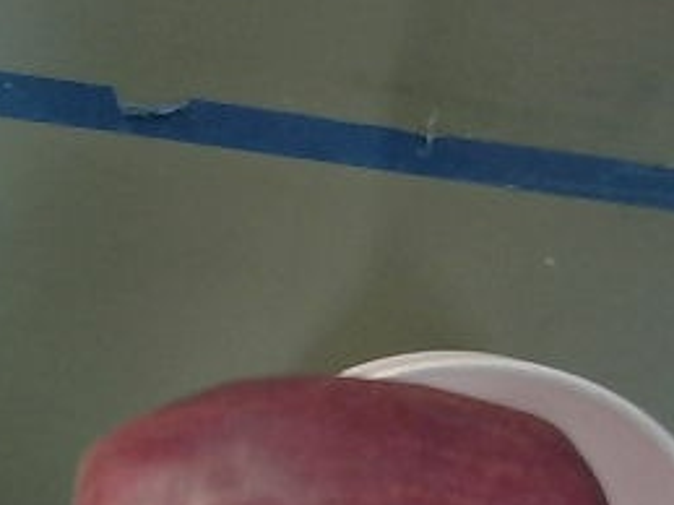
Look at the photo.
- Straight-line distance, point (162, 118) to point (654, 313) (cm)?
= 12.4
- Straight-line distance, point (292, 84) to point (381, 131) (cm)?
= 2.3
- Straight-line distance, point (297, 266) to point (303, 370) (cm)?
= 2.5
